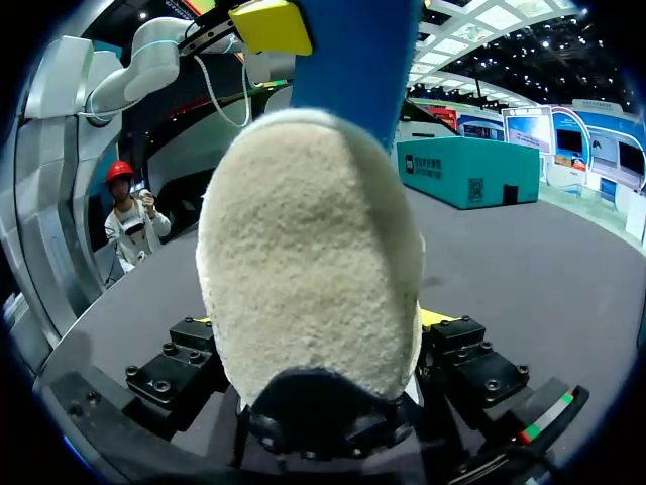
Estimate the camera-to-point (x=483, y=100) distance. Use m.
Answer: 4.40 meters
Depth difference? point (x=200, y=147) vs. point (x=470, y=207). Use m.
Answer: 1.96 meters
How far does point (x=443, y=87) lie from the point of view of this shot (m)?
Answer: 4.71 meters
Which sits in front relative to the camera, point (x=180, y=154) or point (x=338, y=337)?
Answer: Point (x=338, y=337)
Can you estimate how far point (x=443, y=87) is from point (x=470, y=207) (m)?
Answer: 7.07 meters
